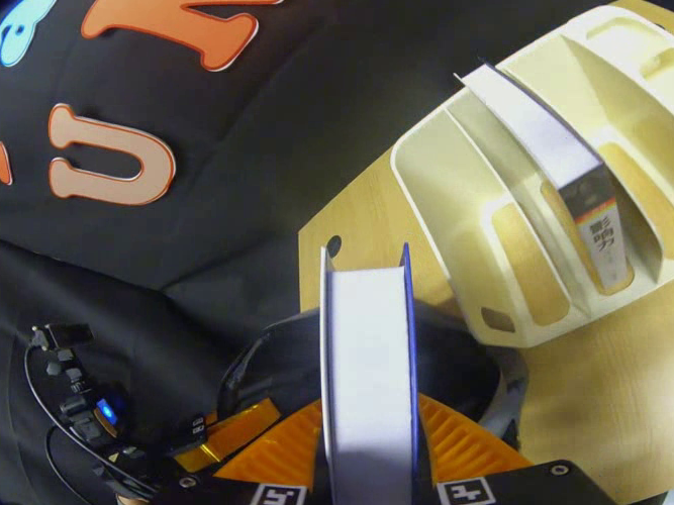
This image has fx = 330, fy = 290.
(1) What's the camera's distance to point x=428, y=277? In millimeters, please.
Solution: 483 millimeters.
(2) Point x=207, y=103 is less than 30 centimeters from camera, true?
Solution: No.
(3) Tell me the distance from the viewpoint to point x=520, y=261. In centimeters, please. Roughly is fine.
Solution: 37 centimeters.
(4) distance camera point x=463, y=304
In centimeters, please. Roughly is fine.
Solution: 28 centimeters.
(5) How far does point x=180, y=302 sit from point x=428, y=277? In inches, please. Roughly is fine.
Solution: 35 inches.
